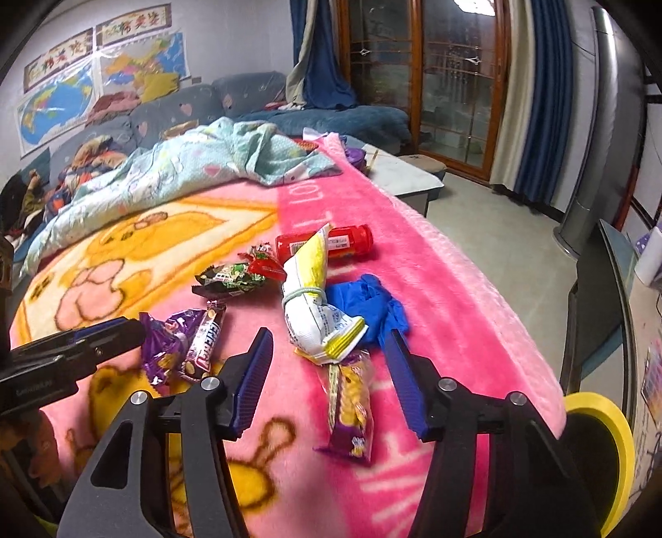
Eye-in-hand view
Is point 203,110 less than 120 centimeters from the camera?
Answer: nope
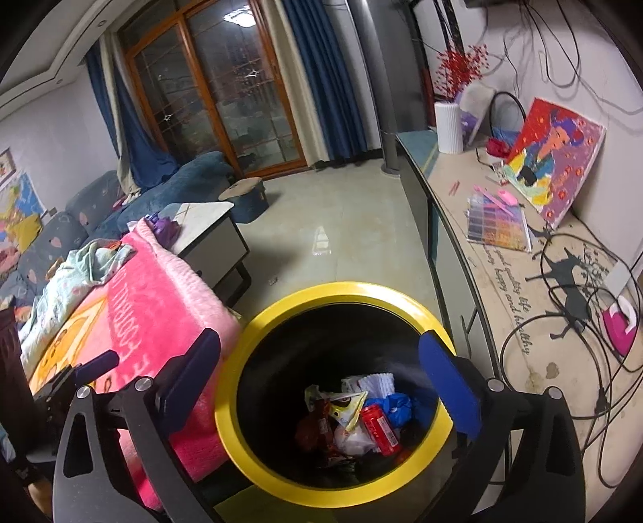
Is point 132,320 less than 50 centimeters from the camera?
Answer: yep
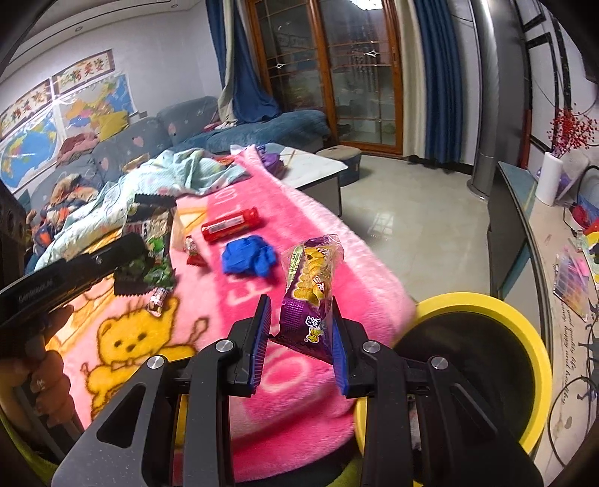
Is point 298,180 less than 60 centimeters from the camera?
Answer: nope
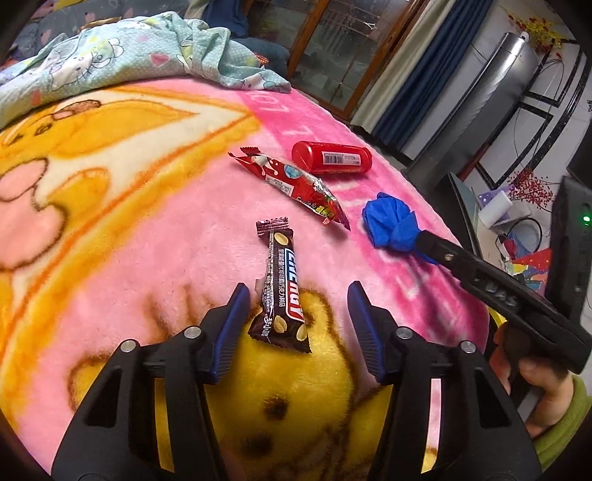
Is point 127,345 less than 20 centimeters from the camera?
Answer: yep
